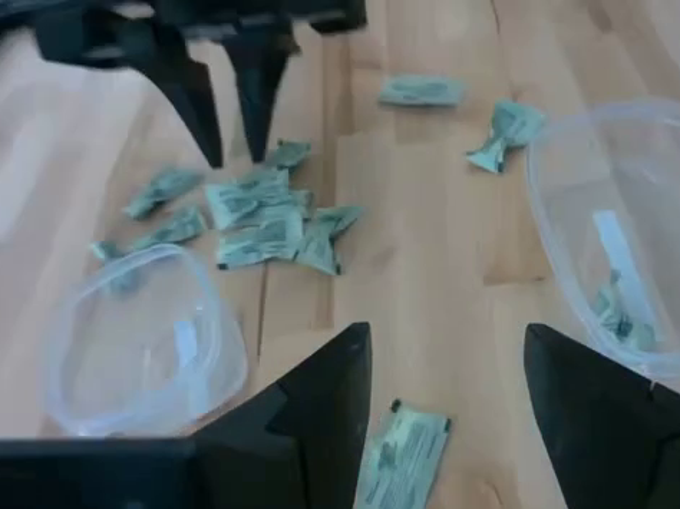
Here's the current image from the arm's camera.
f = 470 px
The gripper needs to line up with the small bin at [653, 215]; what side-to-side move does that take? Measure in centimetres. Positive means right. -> 13.1
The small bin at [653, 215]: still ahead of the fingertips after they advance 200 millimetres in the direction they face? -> no
